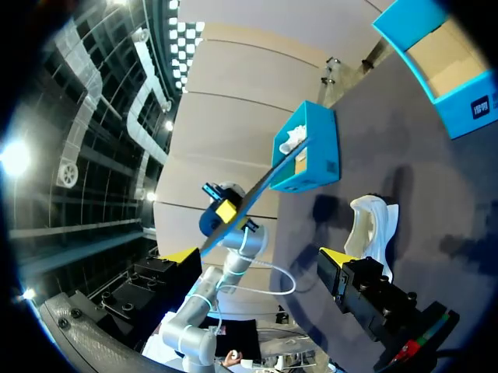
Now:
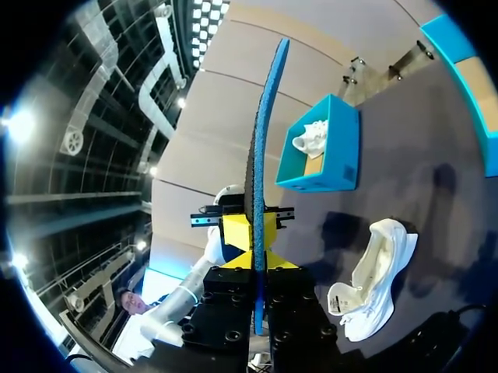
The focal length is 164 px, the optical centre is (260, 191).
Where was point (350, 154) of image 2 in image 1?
[330, 150]
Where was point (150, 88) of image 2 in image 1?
[137, 115]
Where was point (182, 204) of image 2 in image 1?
[187, 224]
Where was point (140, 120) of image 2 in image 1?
[131, 147]
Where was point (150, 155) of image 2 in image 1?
[145, 180]
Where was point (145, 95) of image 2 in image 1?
[133, 122]
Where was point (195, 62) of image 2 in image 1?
[177, 83]
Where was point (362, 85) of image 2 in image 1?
[340, 84]
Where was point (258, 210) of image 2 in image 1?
moved
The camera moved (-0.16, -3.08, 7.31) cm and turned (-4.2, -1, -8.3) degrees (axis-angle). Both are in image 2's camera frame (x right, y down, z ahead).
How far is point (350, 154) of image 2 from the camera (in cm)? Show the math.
Same point in image 1: (330, 150)
Lens distortion: too large to triangulate
Estimated depth ≈ 44.5 cm
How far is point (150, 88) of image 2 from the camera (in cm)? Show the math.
Same point in image 1: (137, 115)
Lens distortion: too large to triangulate
Estimated depth ≈ 342.0 cm
